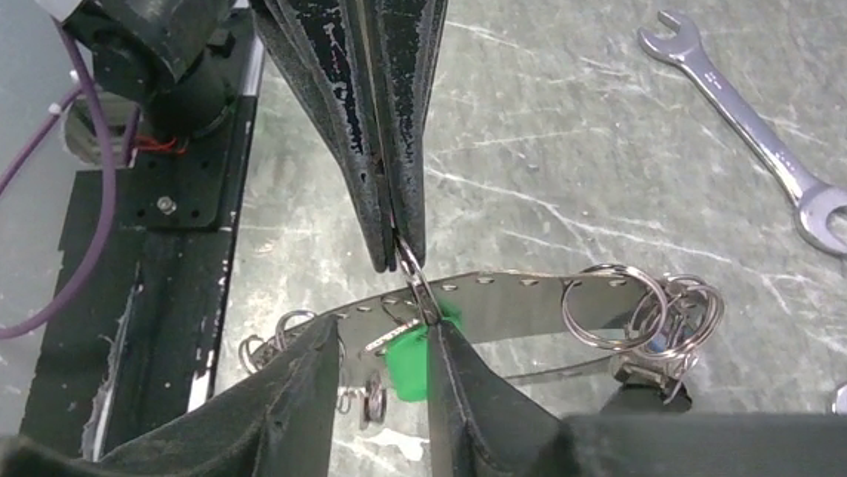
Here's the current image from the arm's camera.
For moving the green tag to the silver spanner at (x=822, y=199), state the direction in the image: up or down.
up
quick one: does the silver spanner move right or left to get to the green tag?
left
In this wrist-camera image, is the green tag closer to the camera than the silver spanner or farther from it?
closer
